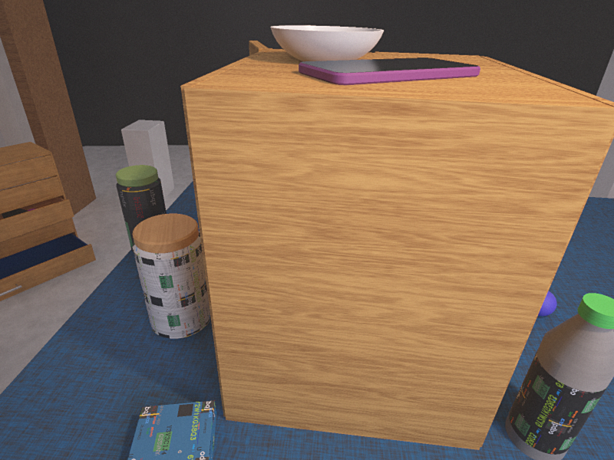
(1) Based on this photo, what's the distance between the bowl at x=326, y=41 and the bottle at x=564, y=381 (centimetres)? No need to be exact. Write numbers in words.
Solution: Thirty-six centimetres
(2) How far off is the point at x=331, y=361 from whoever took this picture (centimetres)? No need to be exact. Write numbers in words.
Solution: Thirty-six centimetres
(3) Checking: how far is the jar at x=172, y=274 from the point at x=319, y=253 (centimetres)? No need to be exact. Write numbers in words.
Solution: Twenty-four centimetres
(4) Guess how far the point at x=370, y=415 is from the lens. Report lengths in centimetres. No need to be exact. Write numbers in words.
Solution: Thirty-nine centimetres
